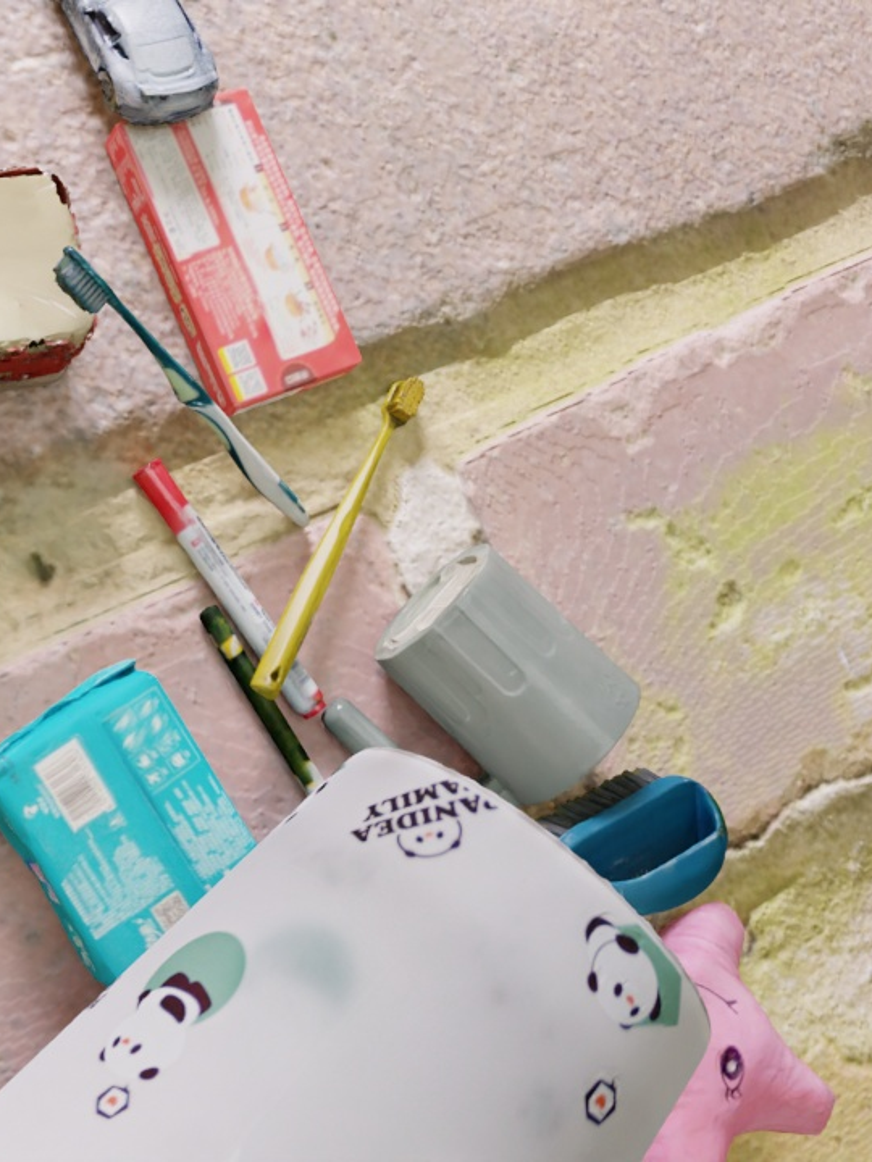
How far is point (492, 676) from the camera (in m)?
0.679
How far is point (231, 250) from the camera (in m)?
0.725
